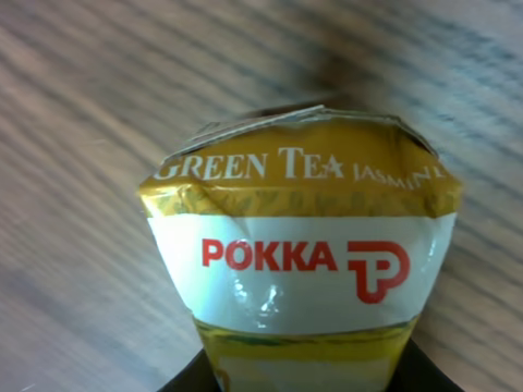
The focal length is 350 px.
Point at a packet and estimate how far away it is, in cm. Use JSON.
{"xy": [300, 201], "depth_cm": 5.8}
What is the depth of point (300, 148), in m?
0.064
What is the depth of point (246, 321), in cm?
6.1
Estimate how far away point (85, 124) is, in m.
0.110
